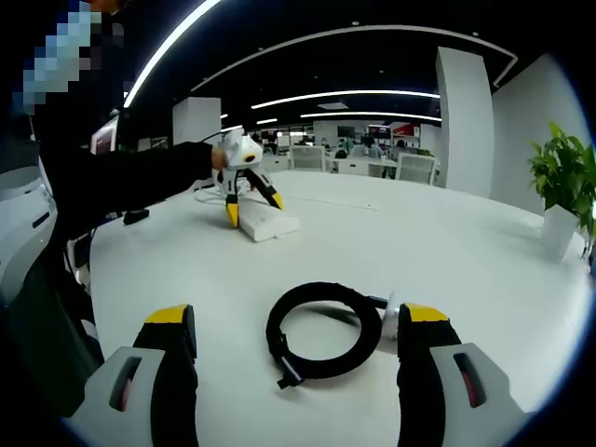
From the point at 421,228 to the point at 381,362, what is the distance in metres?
0.33

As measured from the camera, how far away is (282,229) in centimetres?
35.7

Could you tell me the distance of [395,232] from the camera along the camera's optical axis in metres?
0.35

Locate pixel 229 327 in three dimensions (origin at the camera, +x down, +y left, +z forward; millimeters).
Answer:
(101, 65, 164)

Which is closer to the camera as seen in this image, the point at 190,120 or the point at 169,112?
the point at 190,120

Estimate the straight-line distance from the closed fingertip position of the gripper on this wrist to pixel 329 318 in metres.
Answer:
0.06

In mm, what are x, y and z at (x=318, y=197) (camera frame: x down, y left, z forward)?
(-79, -69, 597)

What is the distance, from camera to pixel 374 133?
487.4cm

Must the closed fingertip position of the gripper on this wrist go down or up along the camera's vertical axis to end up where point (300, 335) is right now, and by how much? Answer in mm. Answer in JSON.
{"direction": "down", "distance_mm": 46}

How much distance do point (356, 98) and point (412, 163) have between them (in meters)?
4.09

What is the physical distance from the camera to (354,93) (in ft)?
14.68

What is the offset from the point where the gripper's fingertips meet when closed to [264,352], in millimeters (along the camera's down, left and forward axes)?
(54, 39, 12)

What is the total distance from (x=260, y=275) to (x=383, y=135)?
580.3cm

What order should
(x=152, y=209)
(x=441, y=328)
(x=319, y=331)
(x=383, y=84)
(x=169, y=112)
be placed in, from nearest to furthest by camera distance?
(x=441, y=328)
(x=319, y=331)
(x=152, y=209)
(x=383, y=84)
(x=169, y=112)

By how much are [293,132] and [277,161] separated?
9.557 ft

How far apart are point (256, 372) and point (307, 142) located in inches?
233.72

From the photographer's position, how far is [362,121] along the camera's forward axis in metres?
5.01

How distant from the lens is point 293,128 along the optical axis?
5.48 metres

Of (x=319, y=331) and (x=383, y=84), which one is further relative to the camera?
(x=383, y=84)

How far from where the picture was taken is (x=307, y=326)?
6.56 inches

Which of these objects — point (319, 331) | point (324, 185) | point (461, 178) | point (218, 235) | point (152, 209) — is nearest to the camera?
point (319, 331)

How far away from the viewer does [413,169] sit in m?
1.89

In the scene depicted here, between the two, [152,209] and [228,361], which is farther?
[152,209]

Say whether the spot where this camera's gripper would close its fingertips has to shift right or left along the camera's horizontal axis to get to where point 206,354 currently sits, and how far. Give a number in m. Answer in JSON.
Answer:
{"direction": "left", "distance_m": 0.090}

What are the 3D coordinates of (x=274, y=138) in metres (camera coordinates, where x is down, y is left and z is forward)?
(-2.585, 0.667, 5.547)

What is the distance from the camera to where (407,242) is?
0.31 metres

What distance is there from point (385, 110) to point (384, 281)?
5.96 m
